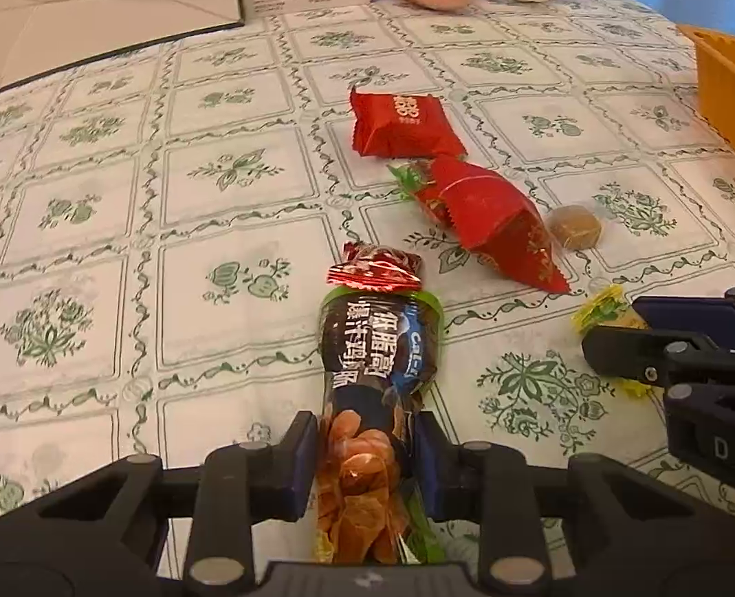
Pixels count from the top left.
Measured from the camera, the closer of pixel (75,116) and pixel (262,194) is pixel (262,194).
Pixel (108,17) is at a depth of 386 mm.
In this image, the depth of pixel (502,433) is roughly 172 mm.
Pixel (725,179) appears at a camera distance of 272 mm.
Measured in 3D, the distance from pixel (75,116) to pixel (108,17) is 137 mm.
